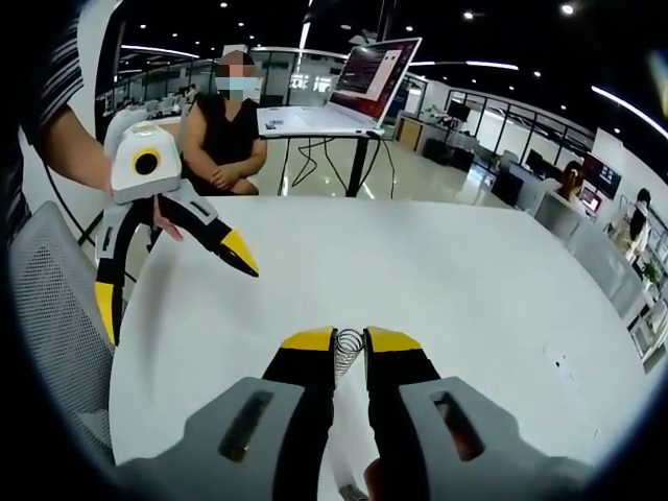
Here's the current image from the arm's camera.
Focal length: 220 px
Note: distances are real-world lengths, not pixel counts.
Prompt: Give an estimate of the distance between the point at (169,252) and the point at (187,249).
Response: 3.2 cm.

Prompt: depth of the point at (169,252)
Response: 26.3 cm.

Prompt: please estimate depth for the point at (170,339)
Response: 16.3 cm.

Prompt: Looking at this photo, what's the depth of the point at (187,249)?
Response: 27.7 cm.

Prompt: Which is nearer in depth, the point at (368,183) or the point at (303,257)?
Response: The point at (303,257).

